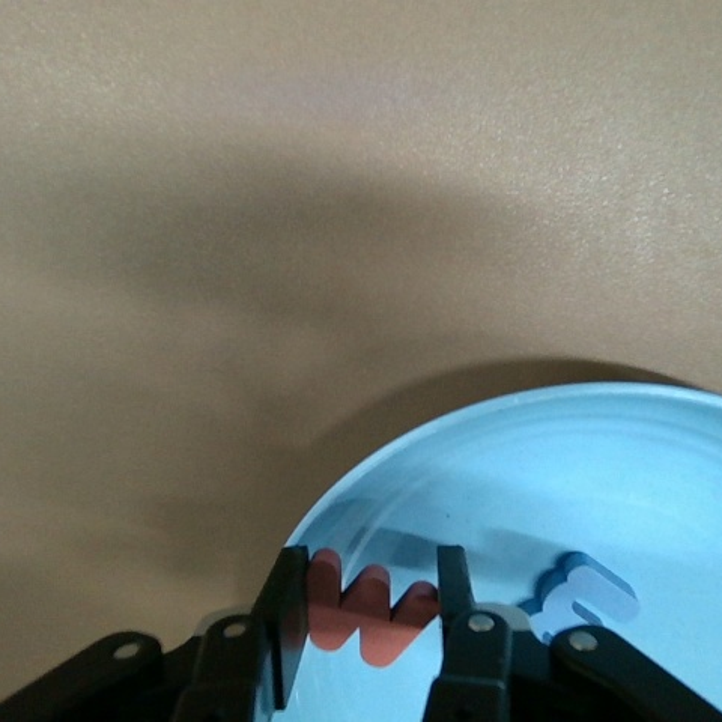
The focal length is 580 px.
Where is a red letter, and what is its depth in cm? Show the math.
Pixel: (378, 615)
Edge pixels: (307, 593), (421, 632)
Span in the image = √((421 - 307)² + (632 - 593)²) = 120 px
Actual span ≈ 3.1 cm
Depth = focal length · actual span / span in the image = 580 · 3.1 / 120 = 15.0 cm
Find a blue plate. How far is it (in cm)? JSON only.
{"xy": [709, 497], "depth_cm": 16.2}
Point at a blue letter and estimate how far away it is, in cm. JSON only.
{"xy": [579, 594], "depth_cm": 16.6}
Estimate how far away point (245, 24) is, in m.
0.148
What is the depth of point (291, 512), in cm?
17.8
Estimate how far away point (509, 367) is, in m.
0.164
